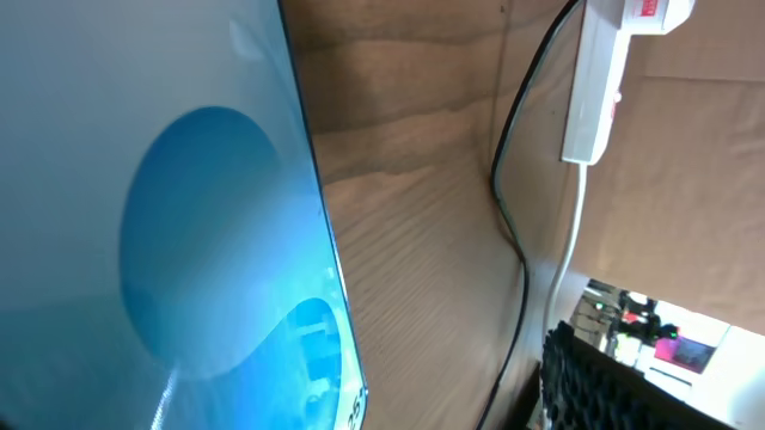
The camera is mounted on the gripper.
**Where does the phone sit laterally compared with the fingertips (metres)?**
left: 0.044 m

